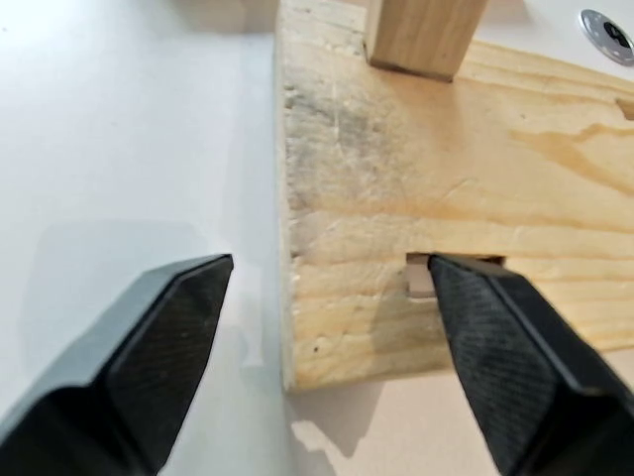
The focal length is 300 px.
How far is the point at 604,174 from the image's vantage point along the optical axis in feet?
0.448

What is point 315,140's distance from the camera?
10.5 cm

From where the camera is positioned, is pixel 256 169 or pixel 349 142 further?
pixel 256 169

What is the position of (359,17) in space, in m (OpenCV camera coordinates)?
(0.016, -0.103, 0.132)

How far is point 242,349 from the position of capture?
0.363 ft

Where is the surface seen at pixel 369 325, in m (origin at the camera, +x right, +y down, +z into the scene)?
(0.014, 0.023, 0.093)

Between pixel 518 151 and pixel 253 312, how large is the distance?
12.7cm

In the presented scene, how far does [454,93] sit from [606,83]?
10.5 cm

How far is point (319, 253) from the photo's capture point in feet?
0.310

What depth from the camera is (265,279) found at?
0.121 m

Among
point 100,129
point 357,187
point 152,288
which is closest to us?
point 152,288

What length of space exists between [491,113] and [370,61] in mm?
56

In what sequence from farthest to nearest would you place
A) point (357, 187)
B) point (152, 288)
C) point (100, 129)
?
point (100, 129) → point (357, 187) → point (152, 288)

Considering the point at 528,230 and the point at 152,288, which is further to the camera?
the point at 528,230

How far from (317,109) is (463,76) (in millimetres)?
72

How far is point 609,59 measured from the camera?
0.750 feet

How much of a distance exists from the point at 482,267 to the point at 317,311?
0.153ft

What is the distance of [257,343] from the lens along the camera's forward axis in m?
0.113

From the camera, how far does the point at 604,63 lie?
222 millimetres

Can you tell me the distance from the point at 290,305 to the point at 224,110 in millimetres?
107

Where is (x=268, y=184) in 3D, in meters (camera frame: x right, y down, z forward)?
(-0.024, -0.031, 0.136)

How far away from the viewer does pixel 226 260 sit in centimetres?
8.8

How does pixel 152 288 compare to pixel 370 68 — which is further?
pixel 370 68
